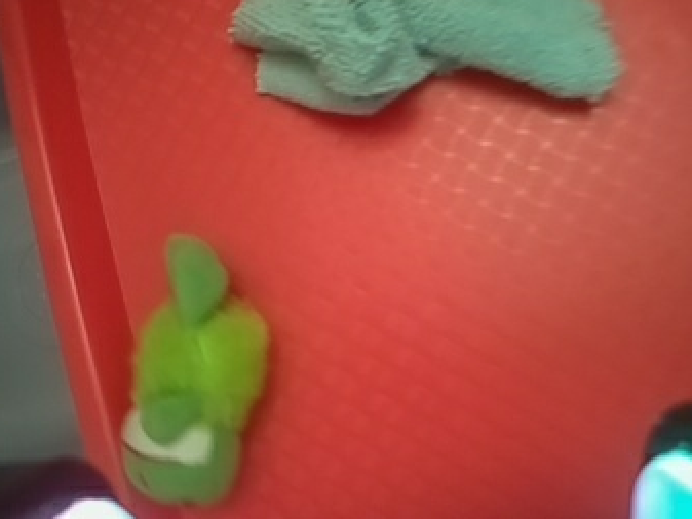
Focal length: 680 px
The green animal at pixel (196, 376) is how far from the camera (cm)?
17.9
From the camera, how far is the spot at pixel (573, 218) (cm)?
19.5
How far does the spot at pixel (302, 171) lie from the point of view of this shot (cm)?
21.1
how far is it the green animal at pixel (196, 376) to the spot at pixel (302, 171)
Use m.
0.071
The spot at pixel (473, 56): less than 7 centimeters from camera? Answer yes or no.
No
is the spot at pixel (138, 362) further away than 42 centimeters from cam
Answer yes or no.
No
